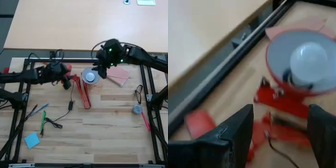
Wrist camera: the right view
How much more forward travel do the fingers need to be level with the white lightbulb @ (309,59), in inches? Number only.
4.6
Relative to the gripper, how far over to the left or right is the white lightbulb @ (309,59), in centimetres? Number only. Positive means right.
4.9
